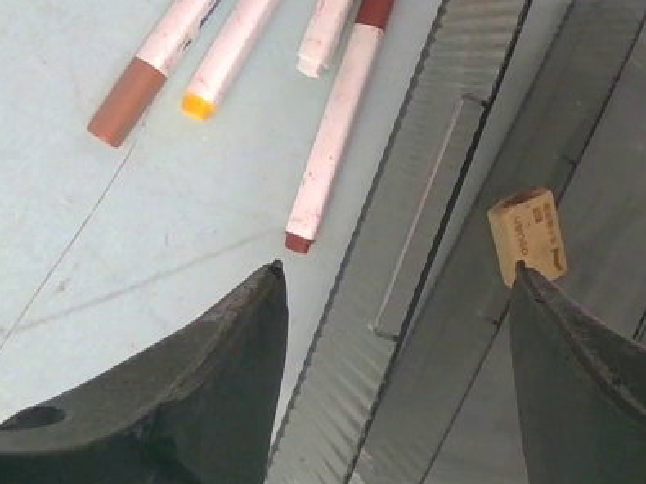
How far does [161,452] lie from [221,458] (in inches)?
0.95

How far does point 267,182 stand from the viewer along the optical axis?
0.278 meters

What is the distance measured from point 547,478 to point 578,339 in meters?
0.026

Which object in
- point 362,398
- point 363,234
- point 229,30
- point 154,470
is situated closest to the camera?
point 154,470

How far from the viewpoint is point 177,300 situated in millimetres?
277

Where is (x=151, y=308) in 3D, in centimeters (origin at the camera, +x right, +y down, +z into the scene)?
(-6.3, 2.4, 27.4)

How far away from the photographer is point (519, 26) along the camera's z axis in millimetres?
184

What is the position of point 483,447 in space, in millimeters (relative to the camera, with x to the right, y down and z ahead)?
(62, 79, 272)

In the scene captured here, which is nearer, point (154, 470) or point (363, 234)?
point (154, 470)

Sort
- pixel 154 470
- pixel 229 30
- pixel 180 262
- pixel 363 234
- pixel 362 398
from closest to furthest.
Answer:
pixel 154 470 < pixel 362 398 < pixel 363 234 < pixel 229 30 < pixel 180 262

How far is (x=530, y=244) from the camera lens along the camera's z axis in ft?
0.798

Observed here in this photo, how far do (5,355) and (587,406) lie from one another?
22.5cm

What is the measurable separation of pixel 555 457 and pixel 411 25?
0.708 ft

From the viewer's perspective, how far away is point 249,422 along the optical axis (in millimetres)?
114

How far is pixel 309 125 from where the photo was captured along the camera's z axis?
0.279m

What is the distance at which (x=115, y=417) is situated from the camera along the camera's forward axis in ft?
0.249

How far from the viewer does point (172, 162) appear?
0.263 meters

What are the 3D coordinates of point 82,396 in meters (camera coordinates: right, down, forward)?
(-0.027, 0.018, 0.085)

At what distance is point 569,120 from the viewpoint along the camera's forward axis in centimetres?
27.0

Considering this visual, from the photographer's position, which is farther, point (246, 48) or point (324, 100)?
point (324, 100)

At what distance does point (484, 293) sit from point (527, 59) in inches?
4.39

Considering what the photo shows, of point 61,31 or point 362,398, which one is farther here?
point 61,31
